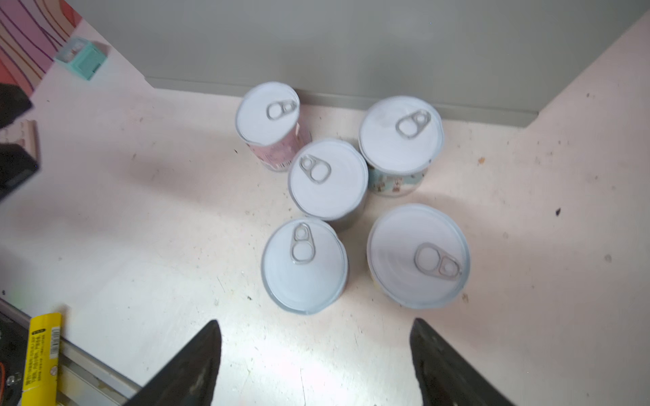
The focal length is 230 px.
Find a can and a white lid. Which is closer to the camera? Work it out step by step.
Can: at (272, 131), depth ≈ 23.8 cm
White lid: at (416, 235), depth ≈ 18.0 cm
Comparison: 18.0 < 23.8
Answer: white lid
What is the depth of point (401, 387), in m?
0.203
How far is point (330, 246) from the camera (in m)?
0.191
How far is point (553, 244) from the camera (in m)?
0.211
